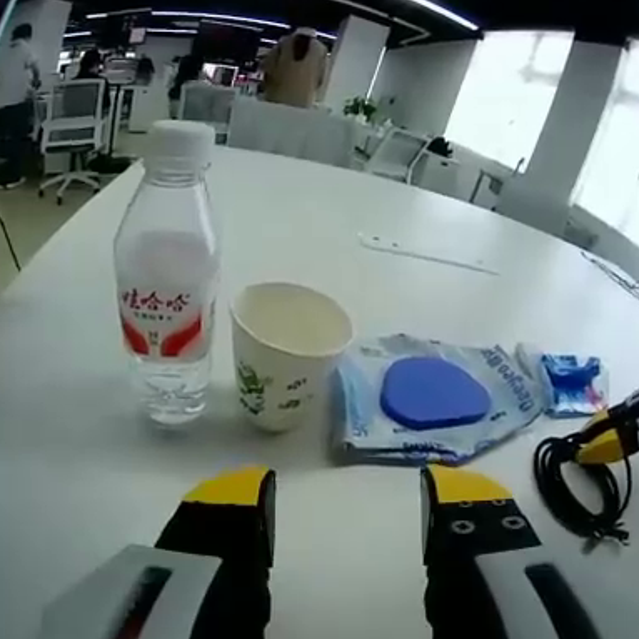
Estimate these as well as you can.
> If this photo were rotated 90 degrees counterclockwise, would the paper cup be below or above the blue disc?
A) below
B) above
A) below
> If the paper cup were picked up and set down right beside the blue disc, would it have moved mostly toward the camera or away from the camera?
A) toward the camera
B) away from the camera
B) away from the camera
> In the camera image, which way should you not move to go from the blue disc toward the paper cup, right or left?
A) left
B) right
B) right
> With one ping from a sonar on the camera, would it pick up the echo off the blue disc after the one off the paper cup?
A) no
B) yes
B) yes
